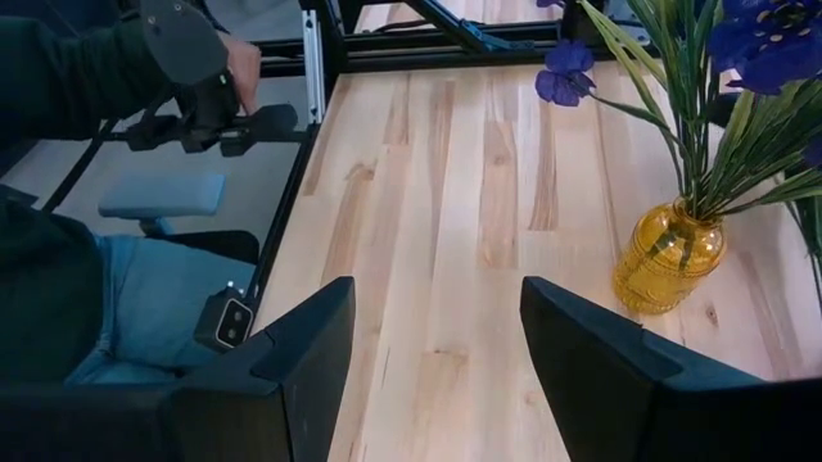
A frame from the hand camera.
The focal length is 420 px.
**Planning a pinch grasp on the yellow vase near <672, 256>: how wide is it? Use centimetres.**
6.6cm

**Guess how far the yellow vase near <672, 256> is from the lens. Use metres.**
0.319m

